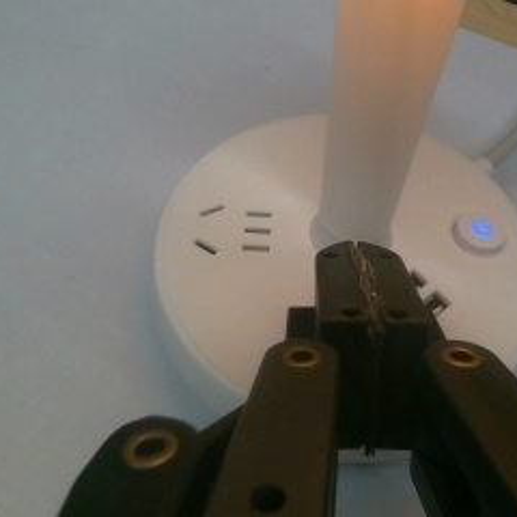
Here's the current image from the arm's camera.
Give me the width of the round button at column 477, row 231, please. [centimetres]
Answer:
roughly 1.6 cm
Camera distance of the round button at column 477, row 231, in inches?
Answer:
Roughly 5.6 in from the viewpoint.
